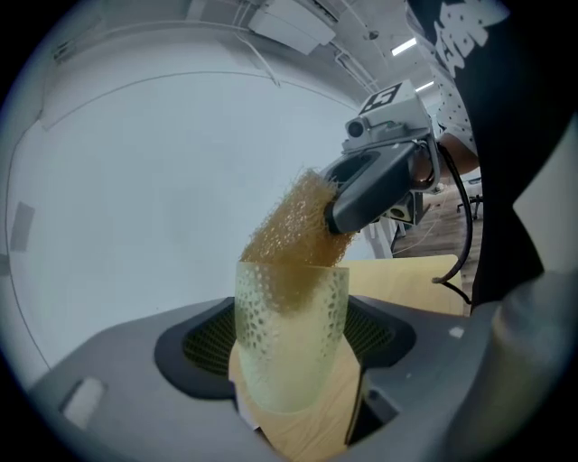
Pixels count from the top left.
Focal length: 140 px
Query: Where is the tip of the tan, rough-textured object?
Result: It is inside the top of the pale green cup.
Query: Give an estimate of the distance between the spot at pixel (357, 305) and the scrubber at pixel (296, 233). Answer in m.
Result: Somewhere around 0.053 m.
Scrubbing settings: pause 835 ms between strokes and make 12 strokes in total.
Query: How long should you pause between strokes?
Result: 835 ms
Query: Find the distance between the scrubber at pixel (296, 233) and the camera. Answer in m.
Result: That's 0.078 m.
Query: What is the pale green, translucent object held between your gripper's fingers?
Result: Cup
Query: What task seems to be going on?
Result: A cup is being scrubbed with a sponge held by another gripper.
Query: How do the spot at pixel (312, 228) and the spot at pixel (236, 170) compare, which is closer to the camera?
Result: Looks like the spot at pixel (312, 228).
